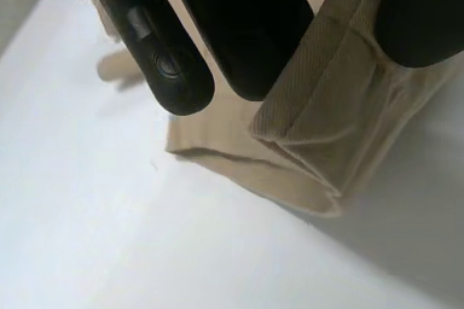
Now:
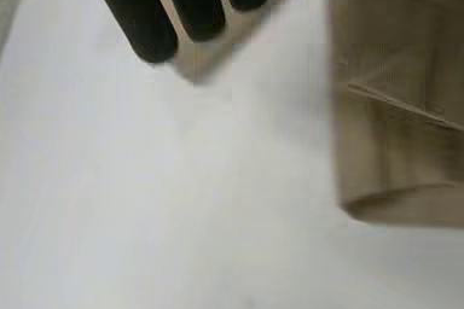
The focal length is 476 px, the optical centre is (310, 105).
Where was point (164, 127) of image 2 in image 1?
[98, 179]
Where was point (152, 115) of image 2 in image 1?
[91, 166]
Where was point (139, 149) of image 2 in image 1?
[72, 195]
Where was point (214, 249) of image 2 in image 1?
[106, 298]
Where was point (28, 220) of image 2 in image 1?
out of view
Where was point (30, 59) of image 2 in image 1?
[6, 93]
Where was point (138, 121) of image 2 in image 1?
[78, 169]
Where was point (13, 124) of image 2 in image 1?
out of view
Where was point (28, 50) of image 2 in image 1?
[7, 84]
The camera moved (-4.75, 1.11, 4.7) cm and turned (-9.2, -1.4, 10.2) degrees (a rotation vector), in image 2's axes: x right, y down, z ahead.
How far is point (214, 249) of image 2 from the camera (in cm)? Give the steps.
Same point in image 1: (106, 298)
Lens distortion: small
Without the rotation = (106, 298) rotated by (9.2, 1.4, -10.2) degrees = (159, 242)
Shift in x = 159 - 214 = -55 px
Pixels from centre = 159 - 310 = -151 px
Depth = (focal length * move right - pixels from centre * move ahead) / shift = (476 * (-4.75) - (-151) * 4.7) / (-55) = (-2261 - (-709.7)) / (-55) = -1551.3 / (-55) = 28.2 cm
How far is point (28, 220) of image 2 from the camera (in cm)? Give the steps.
Same point in image 1: out of view, so can't triangulate
Depth: about 46.4 cm
